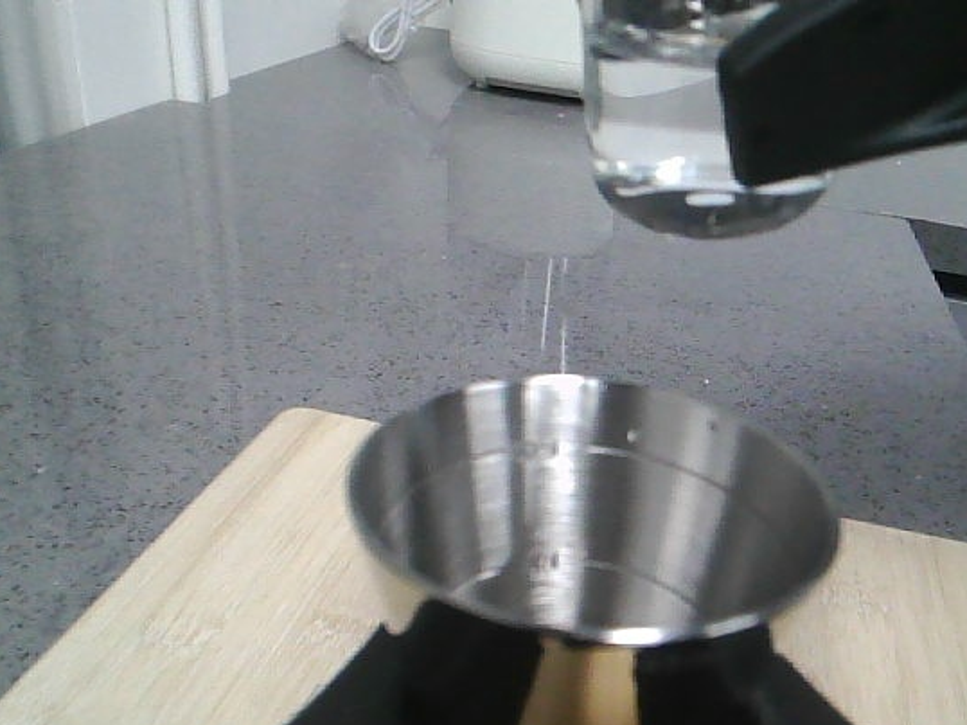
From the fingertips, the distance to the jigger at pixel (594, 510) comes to 0.02 m.
